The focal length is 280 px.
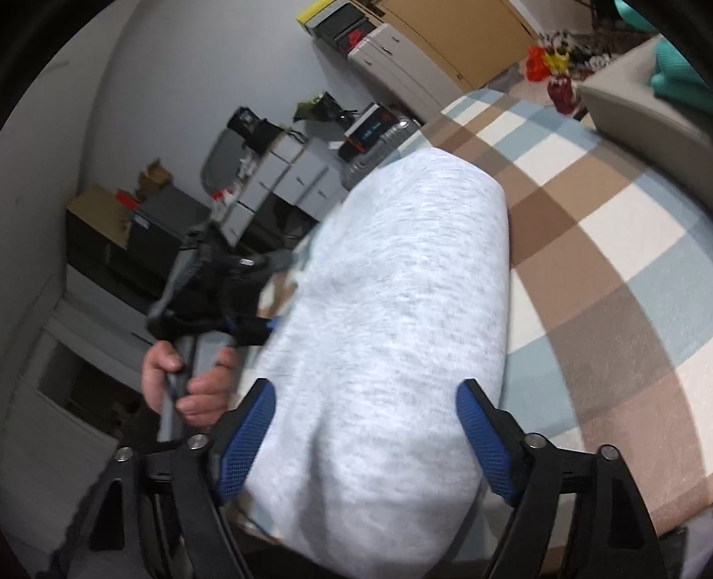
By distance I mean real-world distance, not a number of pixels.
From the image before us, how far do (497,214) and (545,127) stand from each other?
0.176 meters

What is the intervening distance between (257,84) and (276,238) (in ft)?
3.734

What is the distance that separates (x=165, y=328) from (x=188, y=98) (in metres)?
2.131

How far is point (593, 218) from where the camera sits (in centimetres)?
14.2

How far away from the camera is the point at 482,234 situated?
0.532 feet

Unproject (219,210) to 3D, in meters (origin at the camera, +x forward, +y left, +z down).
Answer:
(1.637, 0.885, -0.516)

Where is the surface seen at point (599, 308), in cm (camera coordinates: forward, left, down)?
(11.8, -13.8, 0.9)

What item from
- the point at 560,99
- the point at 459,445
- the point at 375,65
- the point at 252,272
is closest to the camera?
the point at 459,445

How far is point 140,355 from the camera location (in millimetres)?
2372

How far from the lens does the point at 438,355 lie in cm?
12.9

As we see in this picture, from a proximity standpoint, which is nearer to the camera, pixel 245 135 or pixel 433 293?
pixel 433 293

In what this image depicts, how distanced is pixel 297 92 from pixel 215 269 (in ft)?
5.848

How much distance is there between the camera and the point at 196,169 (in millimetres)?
1816

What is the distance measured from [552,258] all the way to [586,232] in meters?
0.033

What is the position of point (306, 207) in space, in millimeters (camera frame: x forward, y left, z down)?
(1551, 286, -469)

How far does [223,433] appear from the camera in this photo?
2.93 inches

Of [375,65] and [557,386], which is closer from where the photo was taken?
[557,386]

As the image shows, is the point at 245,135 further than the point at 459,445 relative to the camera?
Yes

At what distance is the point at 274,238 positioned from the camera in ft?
6.527

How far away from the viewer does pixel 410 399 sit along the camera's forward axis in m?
0.120

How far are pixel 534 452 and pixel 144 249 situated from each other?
8.201ft

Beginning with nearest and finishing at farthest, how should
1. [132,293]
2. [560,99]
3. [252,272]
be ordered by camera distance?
1. [252,272]
2. [560,99]
3. [132,293]

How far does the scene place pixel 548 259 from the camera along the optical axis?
0.164 metres
